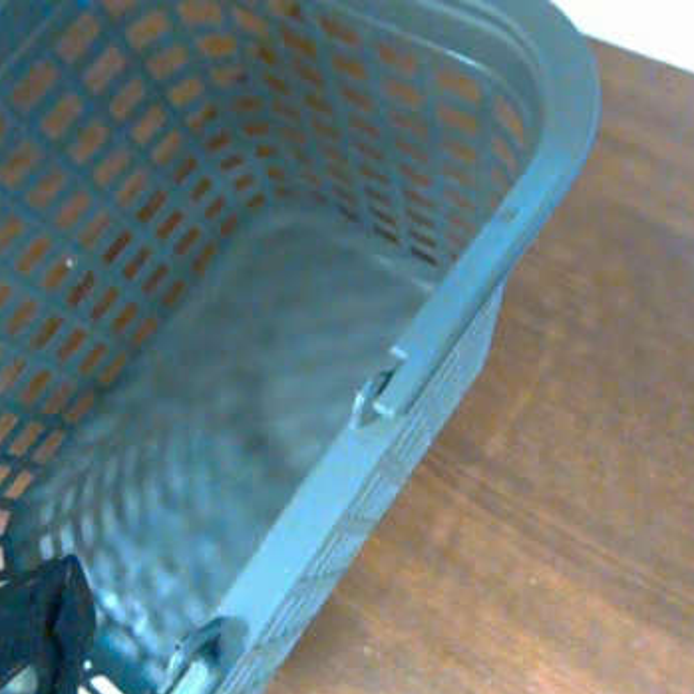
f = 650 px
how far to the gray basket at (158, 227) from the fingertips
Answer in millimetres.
427 mm away.
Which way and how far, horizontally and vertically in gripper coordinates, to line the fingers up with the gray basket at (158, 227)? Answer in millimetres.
Shift 183 mm to the left and 45 mm down.
